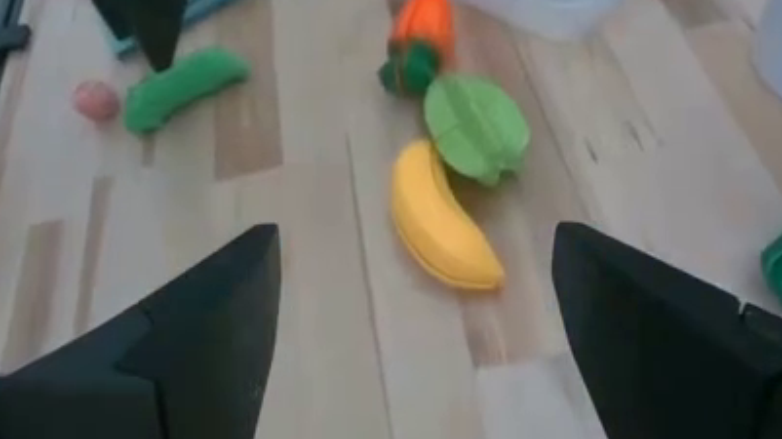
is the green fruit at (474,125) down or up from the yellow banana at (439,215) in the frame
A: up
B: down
A
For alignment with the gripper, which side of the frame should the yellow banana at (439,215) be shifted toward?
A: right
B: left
B
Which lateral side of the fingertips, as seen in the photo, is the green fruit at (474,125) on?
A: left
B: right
B
